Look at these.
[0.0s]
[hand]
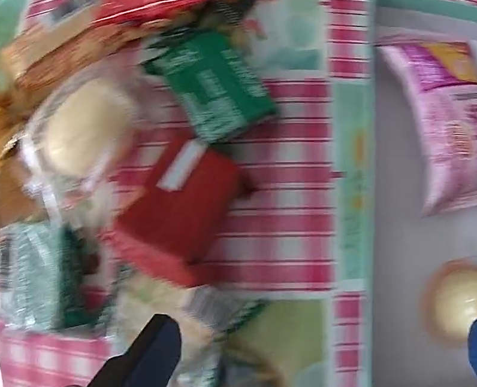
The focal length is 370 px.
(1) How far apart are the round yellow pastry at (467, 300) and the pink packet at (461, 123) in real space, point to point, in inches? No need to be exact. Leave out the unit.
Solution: 3
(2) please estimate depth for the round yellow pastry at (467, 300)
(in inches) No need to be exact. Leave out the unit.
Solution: 5
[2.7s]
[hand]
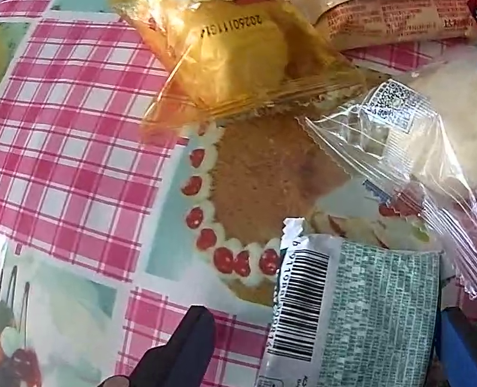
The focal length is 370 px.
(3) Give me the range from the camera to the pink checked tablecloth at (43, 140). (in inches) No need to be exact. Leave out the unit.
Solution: 6
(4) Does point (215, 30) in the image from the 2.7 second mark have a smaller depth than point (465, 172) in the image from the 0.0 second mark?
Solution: Yes.
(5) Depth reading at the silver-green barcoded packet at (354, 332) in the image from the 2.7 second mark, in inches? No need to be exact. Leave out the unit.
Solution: 4
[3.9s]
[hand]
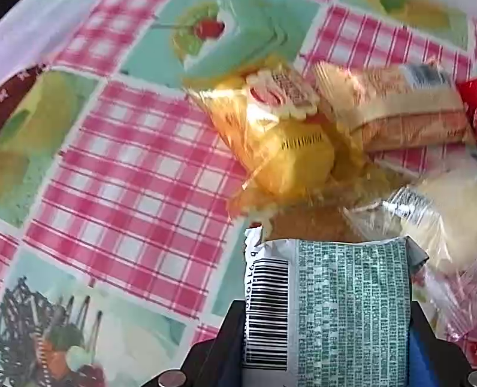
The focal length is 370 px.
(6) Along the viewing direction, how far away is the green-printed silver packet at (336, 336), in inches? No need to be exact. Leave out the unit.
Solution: 4
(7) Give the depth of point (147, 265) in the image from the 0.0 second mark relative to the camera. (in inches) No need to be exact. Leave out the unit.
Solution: 6
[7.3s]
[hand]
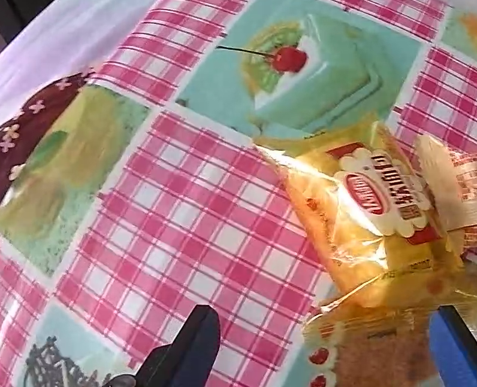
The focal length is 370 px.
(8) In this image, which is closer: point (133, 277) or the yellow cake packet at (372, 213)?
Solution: yellow cake packet at (372, 213)
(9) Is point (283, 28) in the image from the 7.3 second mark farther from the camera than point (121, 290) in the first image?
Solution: Yes.
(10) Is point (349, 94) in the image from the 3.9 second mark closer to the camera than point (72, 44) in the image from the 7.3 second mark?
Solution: Yes.
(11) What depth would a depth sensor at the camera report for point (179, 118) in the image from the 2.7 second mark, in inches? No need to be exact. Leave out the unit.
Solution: 5
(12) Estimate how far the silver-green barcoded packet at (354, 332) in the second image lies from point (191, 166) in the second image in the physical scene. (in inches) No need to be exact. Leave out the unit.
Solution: 3
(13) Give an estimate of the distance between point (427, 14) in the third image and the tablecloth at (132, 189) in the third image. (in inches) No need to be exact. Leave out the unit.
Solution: 10
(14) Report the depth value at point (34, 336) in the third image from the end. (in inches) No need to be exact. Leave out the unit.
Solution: 5
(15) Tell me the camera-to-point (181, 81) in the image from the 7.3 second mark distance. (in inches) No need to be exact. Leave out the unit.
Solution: 8
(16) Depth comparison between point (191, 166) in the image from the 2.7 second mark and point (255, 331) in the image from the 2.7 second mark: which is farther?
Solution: point (191, 166) in the image from the 2.7 second mark
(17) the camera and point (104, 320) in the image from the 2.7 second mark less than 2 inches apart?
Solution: No.
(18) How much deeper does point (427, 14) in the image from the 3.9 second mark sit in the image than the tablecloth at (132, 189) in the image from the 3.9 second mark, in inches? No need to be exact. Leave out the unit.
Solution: 2
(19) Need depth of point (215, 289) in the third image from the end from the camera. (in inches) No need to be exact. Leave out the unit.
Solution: 5
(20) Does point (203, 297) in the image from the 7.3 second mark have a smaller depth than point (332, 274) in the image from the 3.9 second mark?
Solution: No.
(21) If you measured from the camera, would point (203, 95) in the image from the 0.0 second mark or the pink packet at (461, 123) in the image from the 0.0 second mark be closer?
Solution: pink packet at (461, 123) in the image from the 0.0 second mark
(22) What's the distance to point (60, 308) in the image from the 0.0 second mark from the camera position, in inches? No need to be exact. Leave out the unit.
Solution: 7
